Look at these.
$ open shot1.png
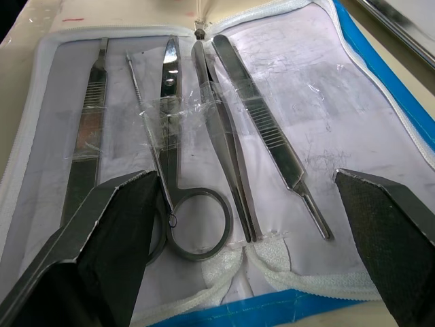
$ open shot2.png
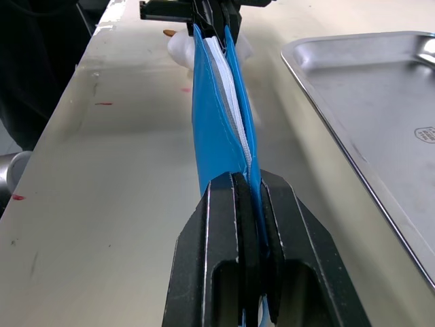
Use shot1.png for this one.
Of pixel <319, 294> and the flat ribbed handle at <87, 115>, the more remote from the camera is the flat ribbed handle at <87, 115>.
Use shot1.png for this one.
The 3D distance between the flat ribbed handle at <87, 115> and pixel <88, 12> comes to 10.5cm.
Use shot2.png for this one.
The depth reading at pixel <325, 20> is 40.7cm.
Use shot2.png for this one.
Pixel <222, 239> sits 6.2cm from the camera.
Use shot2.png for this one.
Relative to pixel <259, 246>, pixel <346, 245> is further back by 8.7cm.
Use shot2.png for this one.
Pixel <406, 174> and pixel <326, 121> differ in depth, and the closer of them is pixel <406, 174>.
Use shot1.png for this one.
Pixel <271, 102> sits 12.1cm from the camera.
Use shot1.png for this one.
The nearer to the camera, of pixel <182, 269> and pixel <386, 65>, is pixel <182, 269>.
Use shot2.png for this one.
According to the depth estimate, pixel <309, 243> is 6.2cm from the camera.
